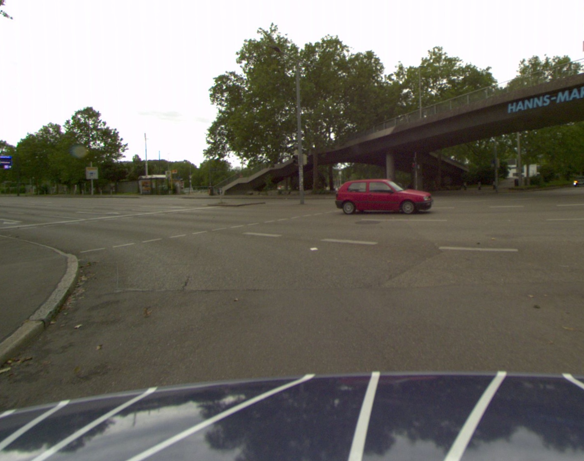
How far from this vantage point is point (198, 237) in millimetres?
12061

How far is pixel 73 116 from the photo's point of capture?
223 feet

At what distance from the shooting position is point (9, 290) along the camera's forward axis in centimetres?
696

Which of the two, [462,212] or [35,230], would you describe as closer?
[462,212]

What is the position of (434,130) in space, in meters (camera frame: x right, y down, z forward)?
(11.20, -7.74, 26.82)

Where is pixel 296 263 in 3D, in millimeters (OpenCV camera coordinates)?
(184, 630, 7686)

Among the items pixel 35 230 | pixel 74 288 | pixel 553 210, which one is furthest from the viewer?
pixel 35 230

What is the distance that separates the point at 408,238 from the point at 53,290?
649cm

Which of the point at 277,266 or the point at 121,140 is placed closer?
the point at 277,266

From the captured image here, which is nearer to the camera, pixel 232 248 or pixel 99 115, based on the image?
pixel 232 248

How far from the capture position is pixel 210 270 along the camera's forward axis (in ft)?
25.3

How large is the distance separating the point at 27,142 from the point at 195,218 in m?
78.1

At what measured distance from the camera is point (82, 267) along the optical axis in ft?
29.4

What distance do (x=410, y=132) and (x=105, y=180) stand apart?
5945 cm

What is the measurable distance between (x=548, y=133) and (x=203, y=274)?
46257 mm

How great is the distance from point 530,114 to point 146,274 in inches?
917

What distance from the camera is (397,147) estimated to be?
34.1 meters

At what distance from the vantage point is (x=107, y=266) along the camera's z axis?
29.4 feet

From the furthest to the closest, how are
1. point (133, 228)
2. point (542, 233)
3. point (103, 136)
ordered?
point (103, 136) > point (133, 228) > point (542, 233)

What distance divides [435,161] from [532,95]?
29.1 meters

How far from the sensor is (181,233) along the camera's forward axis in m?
13.3

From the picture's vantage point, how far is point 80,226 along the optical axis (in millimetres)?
17843

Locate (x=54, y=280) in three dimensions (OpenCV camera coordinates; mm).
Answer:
(-3691, 746, 7306)
